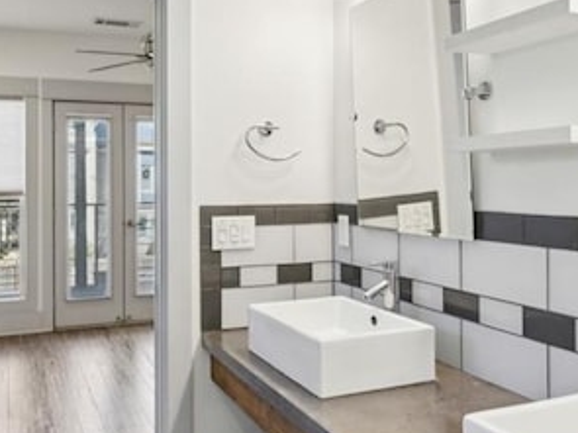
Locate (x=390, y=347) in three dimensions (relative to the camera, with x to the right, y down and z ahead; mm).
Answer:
(268, 344, 1688)

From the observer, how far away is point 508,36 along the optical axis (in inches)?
60.6

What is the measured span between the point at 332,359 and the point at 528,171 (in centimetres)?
68

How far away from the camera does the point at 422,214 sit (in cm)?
200

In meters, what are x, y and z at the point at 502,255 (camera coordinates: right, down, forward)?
(0.56, 0.10, 1.69)

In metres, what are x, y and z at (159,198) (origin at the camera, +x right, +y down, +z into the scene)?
(-0.45, -0.06, 2.29)

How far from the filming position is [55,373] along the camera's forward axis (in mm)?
4486

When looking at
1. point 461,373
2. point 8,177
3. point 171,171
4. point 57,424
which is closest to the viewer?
point 461,373

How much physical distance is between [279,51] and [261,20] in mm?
130

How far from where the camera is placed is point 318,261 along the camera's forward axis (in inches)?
99.6

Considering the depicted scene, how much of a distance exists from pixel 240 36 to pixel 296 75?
0.26 metres

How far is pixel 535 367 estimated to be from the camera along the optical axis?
62.2 inches

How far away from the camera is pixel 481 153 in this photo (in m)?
1.79

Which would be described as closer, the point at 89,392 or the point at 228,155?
the point at 228,155

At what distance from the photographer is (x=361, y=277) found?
238 centimetres

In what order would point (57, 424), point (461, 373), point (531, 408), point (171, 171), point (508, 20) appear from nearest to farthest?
point (531, 408)
point (508, 20)
point (461, 373)
point (171, 171)
point (57, 424)

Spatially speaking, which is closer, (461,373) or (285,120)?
(461,373)

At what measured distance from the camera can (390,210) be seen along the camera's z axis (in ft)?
7.14

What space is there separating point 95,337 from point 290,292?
350 cm

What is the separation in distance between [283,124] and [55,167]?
3.77 metres

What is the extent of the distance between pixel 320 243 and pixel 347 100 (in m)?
0.56

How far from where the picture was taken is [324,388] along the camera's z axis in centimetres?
160

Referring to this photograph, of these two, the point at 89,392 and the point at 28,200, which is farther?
the point at 28,200
